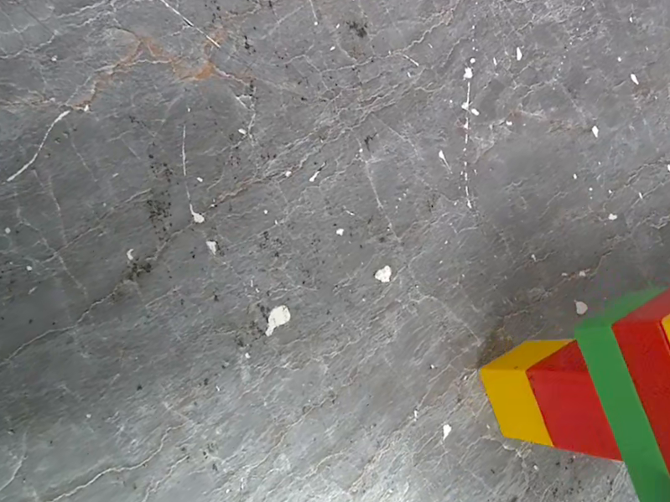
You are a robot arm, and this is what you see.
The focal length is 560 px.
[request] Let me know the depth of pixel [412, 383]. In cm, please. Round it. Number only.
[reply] 25
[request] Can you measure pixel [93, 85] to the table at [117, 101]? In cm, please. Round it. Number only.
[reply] 1
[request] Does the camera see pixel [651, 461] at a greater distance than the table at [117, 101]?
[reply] no
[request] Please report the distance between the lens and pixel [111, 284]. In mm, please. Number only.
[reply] 224
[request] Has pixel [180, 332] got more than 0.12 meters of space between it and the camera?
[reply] yes
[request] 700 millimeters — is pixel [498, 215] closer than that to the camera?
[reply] yes
